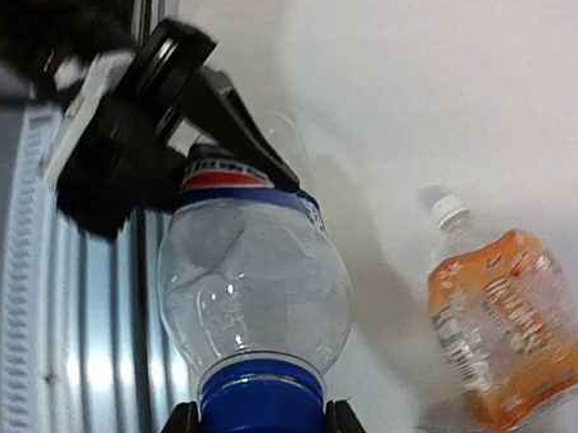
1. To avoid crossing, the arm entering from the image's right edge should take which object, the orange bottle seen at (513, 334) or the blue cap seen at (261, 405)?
the orange bottle
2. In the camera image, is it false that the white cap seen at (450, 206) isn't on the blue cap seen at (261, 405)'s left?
no
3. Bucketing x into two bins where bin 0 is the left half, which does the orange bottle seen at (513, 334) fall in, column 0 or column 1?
column 1
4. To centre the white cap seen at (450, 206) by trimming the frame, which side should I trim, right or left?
left
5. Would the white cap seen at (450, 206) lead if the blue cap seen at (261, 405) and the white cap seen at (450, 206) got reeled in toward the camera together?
no
